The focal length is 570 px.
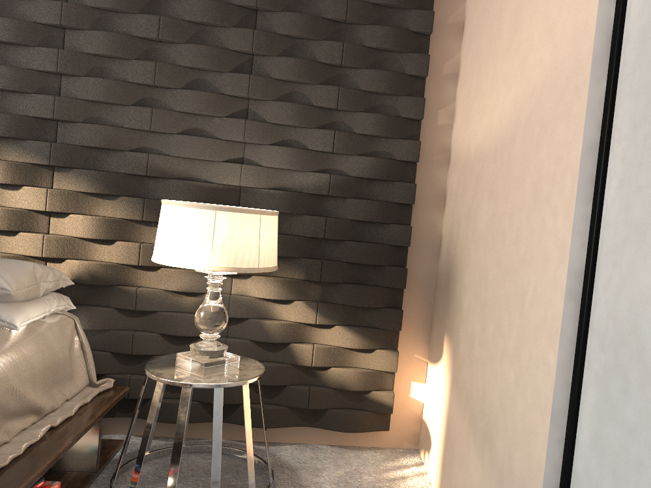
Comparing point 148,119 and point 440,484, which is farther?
point 148,119

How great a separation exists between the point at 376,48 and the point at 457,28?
421 mm

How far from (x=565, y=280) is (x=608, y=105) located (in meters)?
0.41

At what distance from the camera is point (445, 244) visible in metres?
2.63

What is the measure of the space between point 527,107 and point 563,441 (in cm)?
94

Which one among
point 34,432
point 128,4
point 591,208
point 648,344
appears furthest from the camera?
point 128,4

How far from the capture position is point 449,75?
270cm

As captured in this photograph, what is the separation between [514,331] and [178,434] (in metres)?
1.23

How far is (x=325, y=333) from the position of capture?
271 cm

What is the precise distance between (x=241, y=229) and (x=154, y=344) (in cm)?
92

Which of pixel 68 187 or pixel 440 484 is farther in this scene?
pixel 68 187

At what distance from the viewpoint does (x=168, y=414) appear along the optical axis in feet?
8.80

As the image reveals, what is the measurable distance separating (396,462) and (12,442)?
5.04 ft

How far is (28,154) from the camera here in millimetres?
2623

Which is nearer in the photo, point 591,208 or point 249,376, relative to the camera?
point 591,208

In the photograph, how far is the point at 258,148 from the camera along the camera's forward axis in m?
2.65

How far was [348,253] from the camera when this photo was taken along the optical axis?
2665 mm

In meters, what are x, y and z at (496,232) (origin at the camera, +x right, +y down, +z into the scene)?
(0.57, -0.04, 1.85)

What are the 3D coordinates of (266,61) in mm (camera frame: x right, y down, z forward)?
(-260, -823, 2628)

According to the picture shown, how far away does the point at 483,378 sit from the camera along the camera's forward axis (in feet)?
6.06

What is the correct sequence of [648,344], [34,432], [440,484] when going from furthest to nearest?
[440,484], [34,432], [648,344]

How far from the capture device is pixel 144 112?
2604mm

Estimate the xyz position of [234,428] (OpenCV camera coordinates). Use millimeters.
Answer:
(-427, 872, 2785)
